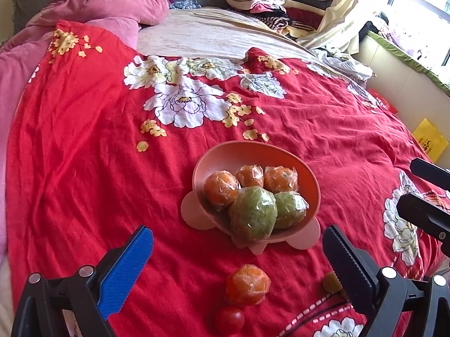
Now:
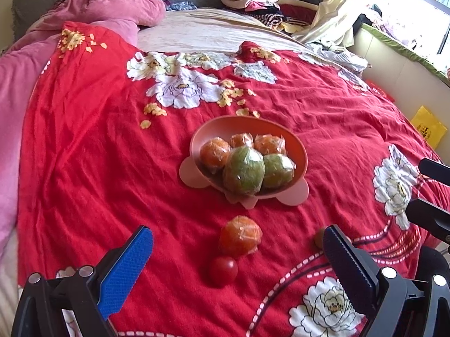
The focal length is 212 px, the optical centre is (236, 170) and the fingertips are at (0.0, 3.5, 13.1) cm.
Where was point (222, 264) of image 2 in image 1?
[228, 315]
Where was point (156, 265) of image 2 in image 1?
[159, 316]
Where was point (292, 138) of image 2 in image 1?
[304, 170]
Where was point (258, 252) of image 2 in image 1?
[265, 299]
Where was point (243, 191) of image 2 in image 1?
[252, 238]
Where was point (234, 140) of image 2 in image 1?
[242, 174]
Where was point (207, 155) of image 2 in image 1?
[213, 191]
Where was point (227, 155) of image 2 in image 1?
[235, 194]
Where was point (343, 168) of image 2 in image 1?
[355, 202]
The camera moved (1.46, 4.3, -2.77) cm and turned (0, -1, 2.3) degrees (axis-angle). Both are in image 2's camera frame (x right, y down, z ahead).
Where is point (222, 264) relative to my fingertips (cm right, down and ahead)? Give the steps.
Same point in image 1: (228, 315)
Lens distortion: too large to triangulate
Estimated depth ~ 18.3 cm
Right of the camera ~ -1.3 cm
Down from the camera ~ 8.7 cm
From the fingertips = (right, down, depth) - fingertips = (-1.3, 8.7, 18.3) - (0.0, 3.5, 13.1) = (-1.3, 5.2, 5.2) cm
Would the fingertips close on that exact spot? no
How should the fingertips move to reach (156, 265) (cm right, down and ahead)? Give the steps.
Same point in image 1: (159, 316)
Lens distortion: too large to triangulate
Estimated depth ~ 17.6 cm
Right of the camera ~ -7.6 cm
Down from the camera ~ 9.0 cm
From the fingertips = (right, down, depth) - fingertips = (-7.6, 9.0, 17.6) - (0.0, 3.5, 13.1) = (-7.6, 5.5, 4.5) cm
Would the fingertips close on that exact spot? no
